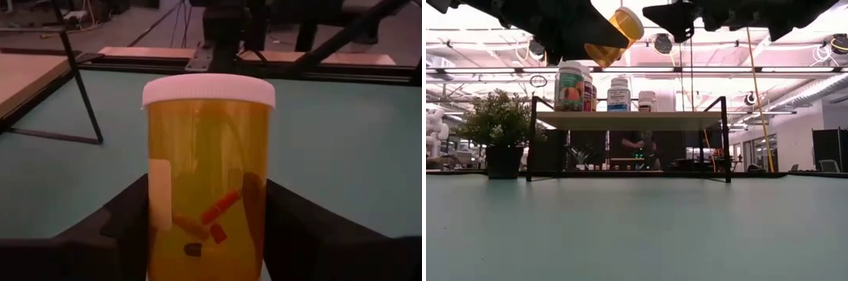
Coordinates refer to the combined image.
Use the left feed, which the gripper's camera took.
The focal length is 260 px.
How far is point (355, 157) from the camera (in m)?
0.349
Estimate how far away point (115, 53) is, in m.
0.694
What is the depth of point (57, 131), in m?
0.458
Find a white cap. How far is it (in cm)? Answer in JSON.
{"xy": [209, 91], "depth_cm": 7.4}
